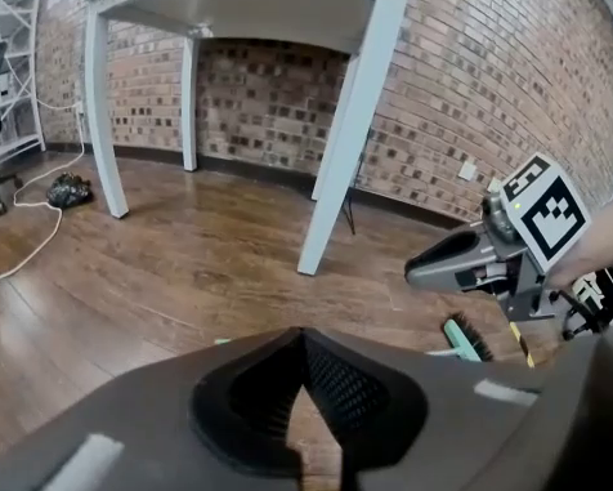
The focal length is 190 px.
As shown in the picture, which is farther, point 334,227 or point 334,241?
point 334,227

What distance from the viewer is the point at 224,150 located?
91.2 cm

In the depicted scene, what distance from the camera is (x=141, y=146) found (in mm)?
889

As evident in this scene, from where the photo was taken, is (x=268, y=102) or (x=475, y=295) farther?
(x=268, y=102)

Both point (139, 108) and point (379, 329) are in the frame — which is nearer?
point (379, 329)

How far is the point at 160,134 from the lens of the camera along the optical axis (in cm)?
85.1

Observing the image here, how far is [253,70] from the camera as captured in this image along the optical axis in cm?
66.3

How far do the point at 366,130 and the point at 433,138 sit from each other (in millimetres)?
769

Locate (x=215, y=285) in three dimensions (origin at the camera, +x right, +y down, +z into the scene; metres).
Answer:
(-0.236, 0.107, 0.475)

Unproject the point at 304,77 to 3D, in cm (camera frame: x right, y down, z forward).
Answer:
(-0.2, -73.6, 68.1)

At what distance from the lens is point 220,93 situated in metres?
0.73

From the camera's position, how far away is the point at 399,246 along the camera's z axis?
32.21 inches

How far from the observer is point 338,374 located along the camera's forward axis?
78mm

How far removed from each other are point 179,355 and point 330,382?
39.2cm

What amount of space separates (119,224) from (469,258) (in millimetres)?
910

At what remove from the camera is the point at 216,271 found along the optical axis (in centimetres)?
50.9

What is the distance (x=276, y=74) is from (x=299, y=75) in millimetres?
106

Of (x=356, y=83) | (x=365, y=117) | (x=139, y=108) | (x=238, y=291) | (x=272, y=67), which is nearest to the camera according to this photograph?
(x=356, y=83)

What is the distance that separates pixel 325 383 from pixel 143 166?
136.3 cm

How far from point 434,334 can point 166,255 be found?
82.9 cm

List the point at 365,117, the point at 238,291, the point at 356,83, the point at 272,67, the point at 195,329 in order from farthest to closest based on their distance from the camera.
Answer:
the point at 272,67 > the point at 238,291 > the point at 195,329 > the point at 365,117 > the point at 356,83

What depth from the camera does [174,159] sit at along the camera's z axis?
940mm

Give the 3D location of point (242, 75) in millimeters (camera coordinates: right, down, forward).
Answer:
(-289, -780, 676)
